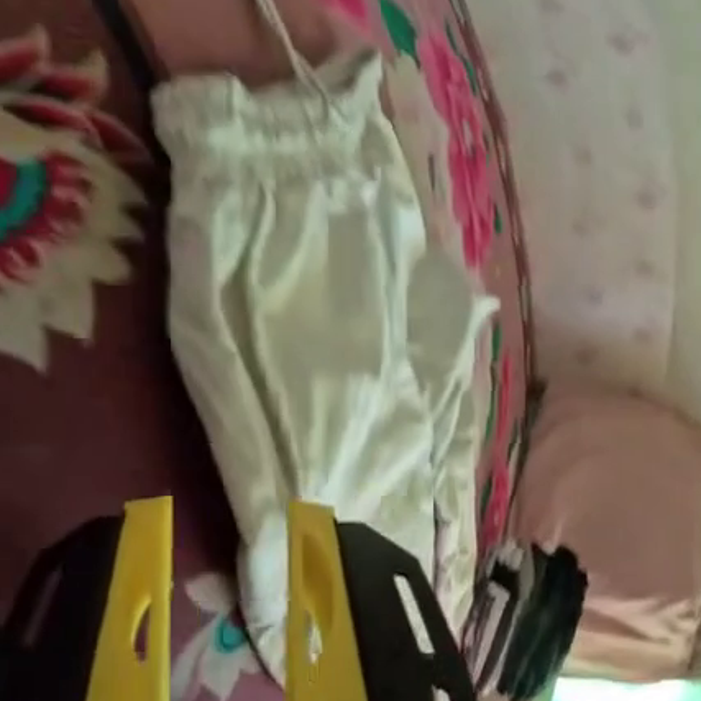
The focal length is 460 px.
farther of the point at 604,380 and the point at 109,499: The point at 604,380
farther of the point at 383,179 and the point at 69,327: The point at 383,179
farther of the point at 573,319 and the point at 166,462: The point at 573,319
the point at 140,125 depth (from camera): 193 mm
distance the point at 69,327 to the point at 109,499: 73 mm
